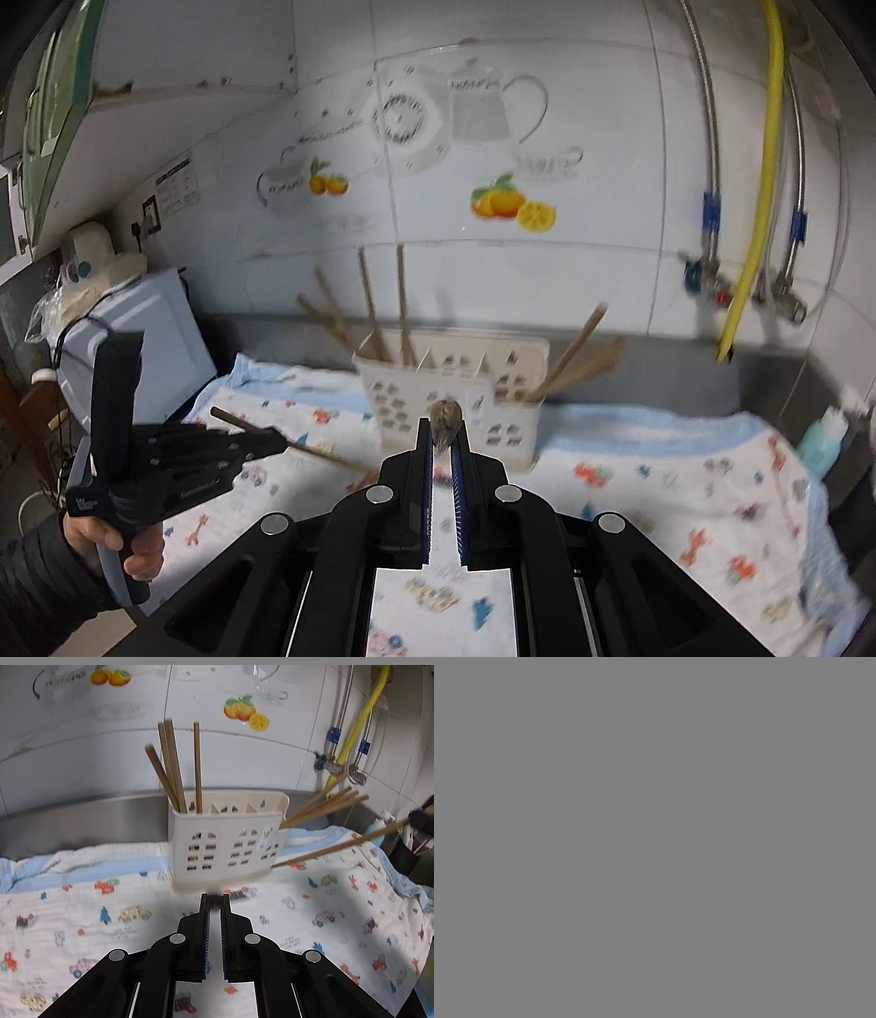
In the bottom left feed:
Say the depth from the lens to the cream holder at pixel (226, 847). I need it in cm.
approx. 26.8 cm
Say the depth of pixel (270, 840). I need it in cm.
approx. 29.7 cm
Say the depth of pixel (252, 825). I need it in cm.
approx. 25.7 cm
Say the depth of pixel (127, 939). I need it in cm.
approx. 21.9 cm
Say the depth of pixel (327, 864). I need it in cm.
approx. 42.1 cm
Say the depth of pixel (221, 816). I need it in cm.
approx. 22.9 cm
